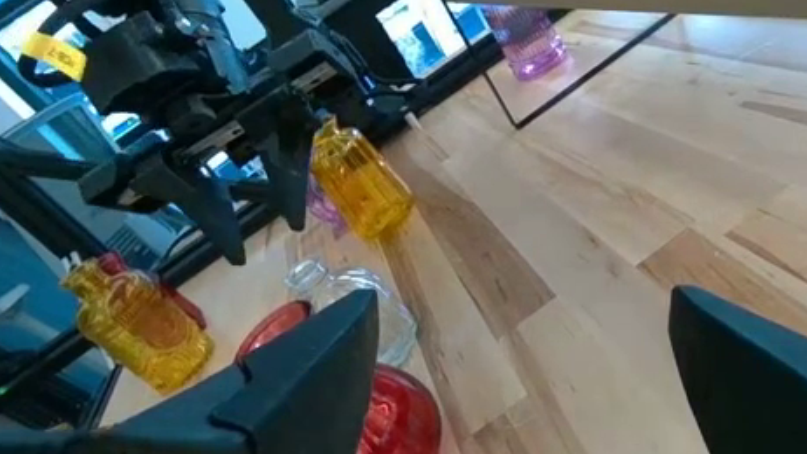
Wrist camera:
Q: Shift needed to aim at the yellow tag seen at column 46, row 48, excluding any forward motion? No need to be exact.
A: left by 0.26 metres and up by 0.03 metres
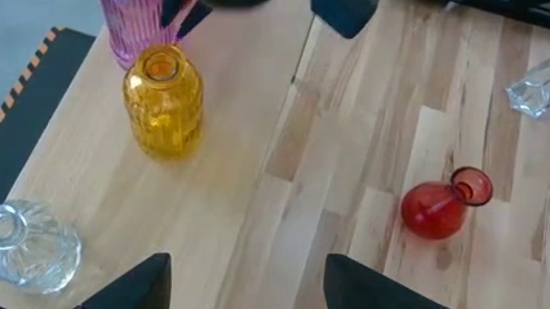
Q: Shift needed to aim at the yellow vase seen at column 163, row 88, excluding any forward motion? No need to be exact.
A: left by 0.05 metres and up by 0.03 metres
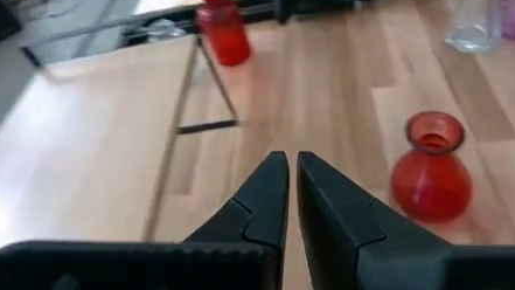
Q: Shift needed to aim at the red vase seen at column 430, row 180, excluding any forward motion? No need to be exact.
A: right by 0.13 metres and down by 0.11 metres
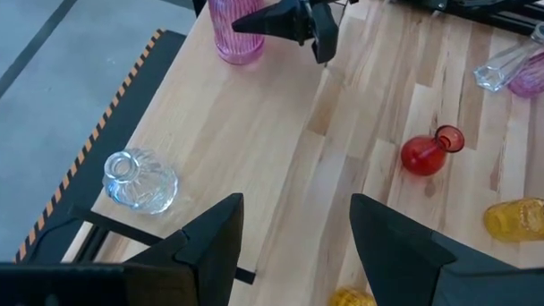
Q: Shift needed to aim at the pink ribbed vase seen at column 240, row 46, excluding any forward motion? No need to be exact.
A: left by 0.05 metres and up by 0.06 metres
